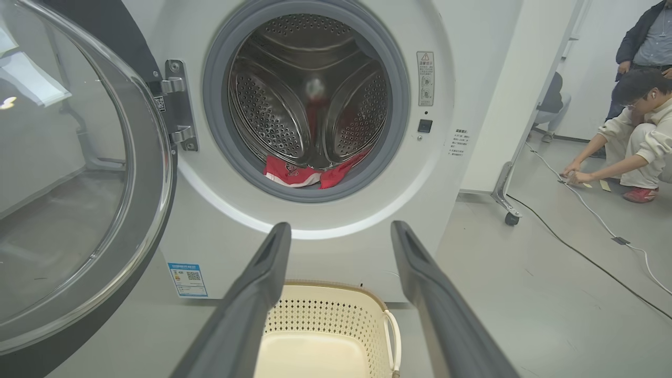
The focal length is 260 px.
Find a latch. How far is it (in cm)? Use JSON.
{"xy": [171, 100], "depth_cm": 37.3}
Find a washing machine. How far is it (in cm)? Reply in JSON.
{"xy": [208, 98], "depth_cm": 40.6}
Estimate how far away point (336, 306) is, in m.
0.549
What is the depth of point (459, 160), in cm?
45.7
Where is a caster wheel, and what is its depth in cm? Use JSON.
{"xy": [512, 219], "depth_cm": 111.5}
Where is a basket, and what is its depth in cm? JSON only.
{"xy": [325, 340], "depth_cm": 57.0}
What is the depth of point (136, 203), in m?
0.307
